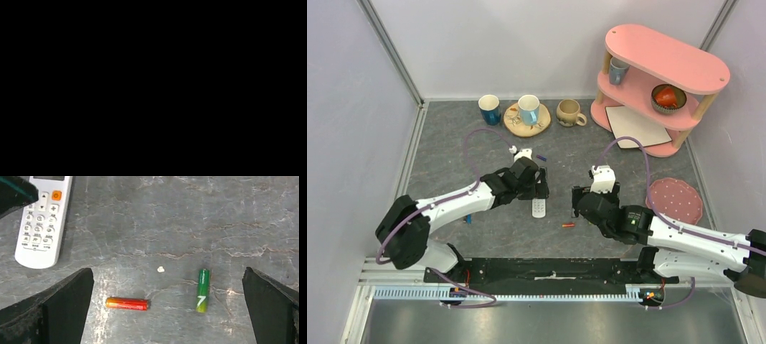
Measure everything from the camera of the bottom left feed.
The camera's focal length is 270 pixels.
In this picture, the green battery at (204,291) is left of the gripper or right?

right

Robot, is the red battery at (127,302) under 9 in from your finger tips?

yes

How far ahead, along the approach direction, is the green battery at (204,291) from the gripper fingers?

2.1 in

